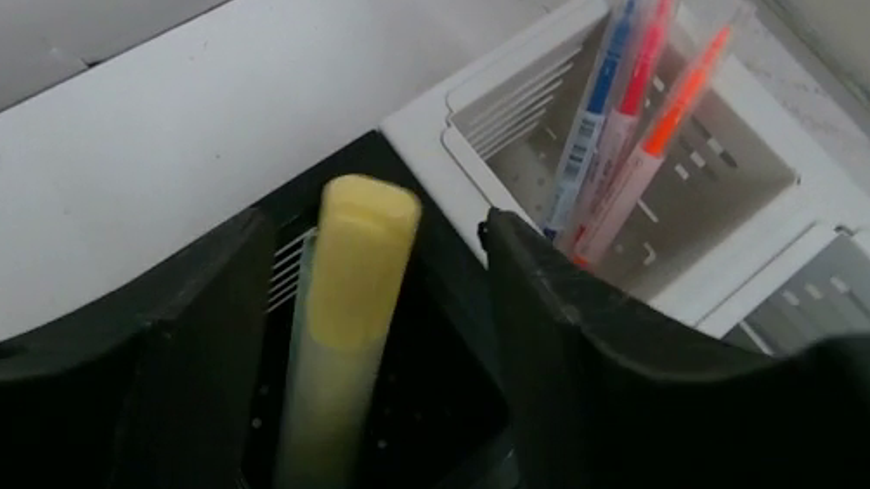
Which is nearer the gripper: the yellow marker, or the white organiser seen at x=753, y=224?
yellow marker
